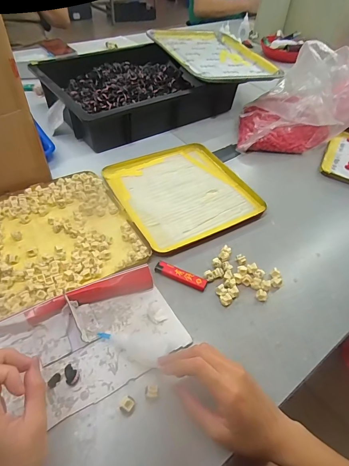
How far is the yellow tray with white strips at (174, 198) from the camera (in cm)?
60.2
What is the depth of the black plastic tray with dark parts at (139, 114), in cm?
76.2
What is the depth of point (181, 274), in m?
0.449
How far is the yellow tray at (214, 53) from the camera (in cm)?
83.9
